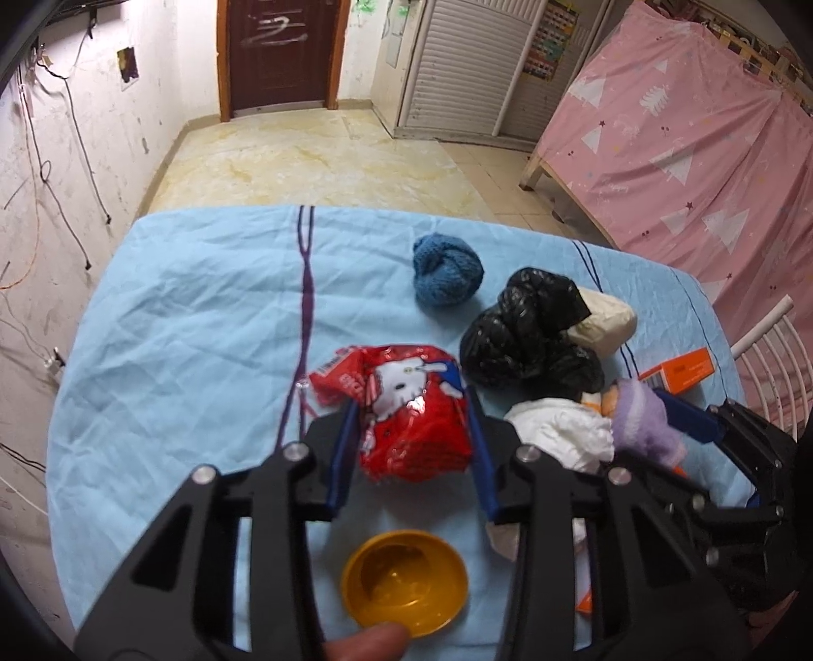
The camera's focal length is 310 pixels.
What distance separates the blue tablecloth at (193,325) from the camera?
A. 28.0cm B. 12.4cm C. 18.6cm
=> B
how far is the blue tablecloth at (193,325) from the yellow bowl at (403,584) in real life
A. 7.1cm B. 3.5cm C. 14.6cm
=> C
Length of the straight line joining the red cartoon snack bag at (406,412) and the blue yarn ball at (447,269)?
A. 3.6cm B. 14.6cm C. 7.2cm
=> C
Report the depth value at the red cartoon snack bag at (406,412).
A. 10.2cm B. 15.5cm
=> A
